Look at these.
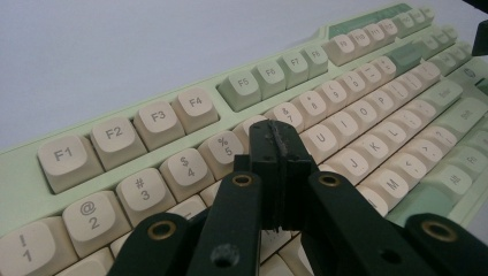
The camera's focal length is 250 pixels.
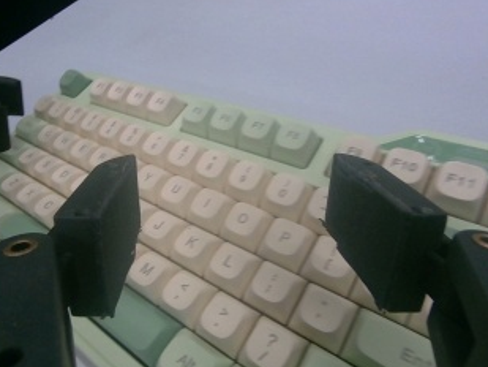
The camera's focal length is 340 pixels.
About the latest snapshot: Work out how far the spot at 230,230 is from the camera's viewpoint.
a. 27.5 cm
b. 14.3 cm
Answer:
b
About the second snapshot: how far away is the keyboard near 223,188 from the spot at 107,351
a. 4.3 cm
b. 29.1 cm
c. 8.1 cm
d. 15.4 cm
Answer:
c
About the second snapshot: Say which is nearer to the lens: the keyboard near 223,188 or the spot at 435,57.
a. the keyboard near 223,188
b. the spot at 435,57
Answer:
a
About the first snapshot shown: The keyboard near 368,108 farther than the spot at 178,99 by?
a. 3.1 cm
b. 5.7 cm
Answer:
a
